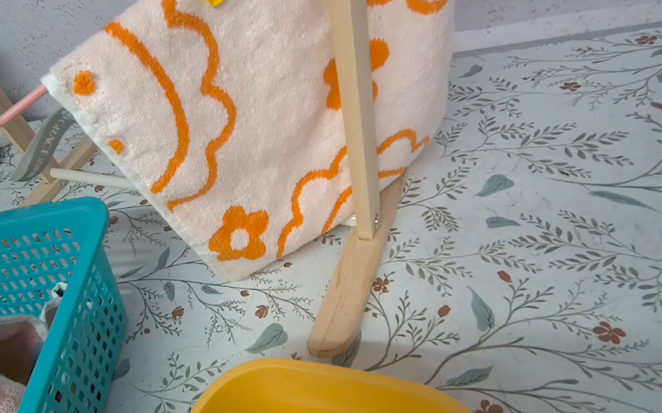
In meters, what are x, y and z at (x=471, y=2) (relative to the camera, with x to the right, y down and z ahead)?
(0.159, -0.225, 0.546)

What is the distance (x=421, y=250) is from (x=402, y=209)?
0.046 m

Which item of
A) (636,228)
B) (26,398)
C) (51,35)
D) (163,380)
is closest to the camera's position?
(26,398)

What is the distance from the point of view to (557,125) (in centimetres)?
42.2

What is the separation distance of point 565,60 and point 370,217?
297 millimetres

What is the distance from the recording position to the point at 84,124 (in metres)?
0.193

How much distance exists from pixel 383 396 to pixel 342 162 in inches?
6.52

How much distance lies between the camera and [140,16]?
190 mm

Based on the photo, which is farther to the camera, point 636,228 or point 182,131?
point 636,228

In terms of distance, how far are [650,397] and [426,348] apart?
116 millimetres

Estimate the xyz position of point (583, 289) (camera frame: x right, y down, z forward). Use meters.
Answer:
(0.164, 0.054, 0.310)

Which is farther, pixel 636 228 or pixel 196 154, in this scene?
pixel 636 228

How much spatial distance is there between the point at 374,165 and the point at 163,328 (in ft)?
0.709

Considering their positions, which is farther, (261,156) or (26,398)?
(261,156)

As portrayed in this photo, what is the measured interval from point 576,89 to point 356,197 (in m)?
0.267

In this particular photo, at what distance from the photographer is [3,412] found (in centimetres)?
18.6

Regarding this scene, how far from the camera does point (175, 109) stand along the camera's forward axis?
0.217m

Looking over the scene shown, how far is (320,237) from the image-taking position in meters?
0.371

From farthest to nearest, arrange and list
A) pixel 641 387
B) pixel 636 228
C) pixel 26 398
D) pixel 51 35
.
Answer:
pixel 51 35, pixel 636 228, pixel 641 387, pixel 26 398

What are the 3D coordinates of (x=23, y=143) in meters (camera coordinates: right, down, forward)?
(-0.380, -0.075, 0.445)

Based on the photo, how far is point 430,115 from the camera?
33.6cm

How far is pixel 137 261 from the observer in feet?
1.261

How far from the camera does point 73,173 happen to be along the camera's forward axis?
48.1cm
